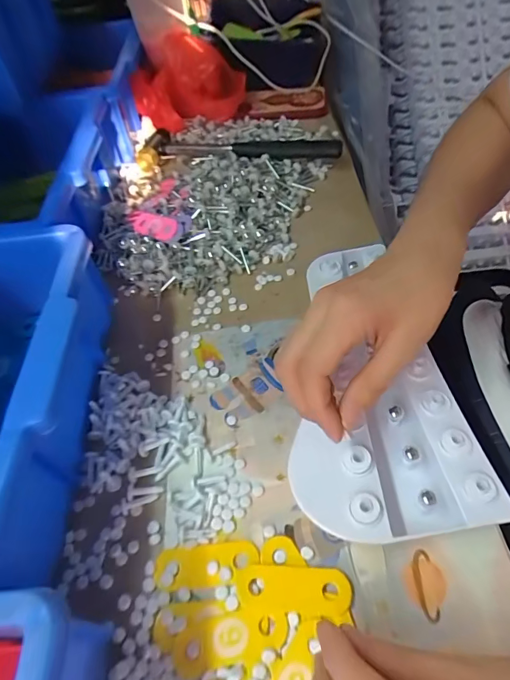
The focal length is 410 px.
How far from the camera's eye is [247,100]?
2.010 feet

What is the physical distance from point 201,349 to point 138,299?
0.093 m

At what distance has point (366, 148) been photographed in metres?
0.648

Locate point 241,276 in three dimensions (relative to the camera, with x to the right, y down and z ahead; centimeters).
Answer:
(-1.3, -6.1, 40.0)

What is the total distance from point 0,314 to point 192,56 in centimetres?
38.6

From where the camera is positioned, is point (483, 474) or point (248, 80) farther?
point (248, 80)

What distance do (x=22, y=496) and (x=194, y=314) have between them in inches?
7.88

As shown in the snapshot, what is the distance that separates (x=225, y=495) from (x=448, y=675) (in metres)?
0.150

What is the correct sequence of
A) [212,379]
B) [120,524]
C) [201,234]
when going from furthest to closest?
[201,234]
[212,379]
[120,524]

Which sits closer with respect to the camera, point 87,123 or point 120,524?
point 120,524

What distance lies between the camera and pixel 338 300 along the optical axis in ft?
0.714

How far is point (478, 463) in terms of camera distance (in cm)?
23.7

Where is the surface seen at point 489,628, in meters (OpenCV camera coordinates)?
(0.126, 0.155, 0.222)

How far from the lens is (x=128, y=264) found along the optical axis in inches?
15.61

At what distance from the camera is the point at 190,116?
580 mm

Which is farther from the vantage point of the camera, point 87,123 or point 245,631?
point 87,123

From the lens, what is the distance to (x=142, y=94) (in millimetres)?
530

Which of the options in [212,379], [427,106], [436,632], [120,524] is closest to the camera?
[436,632]

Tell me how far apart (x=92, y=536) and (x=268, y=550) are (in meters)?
0.115

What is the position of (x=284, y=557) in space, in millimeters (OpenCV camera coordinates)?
(18, 131, 250)

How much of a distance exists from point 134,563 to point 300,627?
107mm

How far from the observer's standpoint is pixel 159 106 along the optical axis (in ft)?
1.805

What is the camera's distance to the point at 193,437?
0.960 ft
